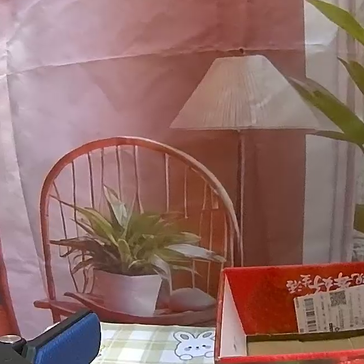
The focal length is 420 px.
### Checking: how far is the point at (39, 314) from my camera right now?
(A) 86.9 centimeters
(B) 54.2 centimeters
A

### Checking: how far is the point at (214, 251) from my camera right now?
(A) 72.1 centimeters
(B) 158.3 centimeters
A

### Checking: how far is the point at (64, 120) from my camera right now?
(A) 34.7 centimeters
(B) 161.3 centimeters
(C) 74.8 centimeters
C

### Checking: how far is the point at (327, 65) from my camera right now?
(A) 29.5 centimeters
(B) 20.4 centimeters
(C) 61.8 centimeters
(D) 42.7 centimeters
C

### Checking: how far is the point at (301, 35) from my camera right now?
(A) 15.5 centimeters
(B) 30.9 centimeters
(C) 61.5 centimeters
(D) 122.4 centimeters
C

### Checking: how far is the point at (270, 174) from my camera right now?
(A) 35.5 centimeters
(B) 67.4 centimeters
B

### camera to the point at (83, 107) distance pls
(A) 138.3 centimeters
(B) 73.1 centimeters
B

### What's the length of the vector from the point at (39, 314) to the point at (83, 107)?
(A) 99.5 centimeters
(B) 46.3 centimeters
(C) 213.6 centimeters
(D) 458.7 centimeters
B

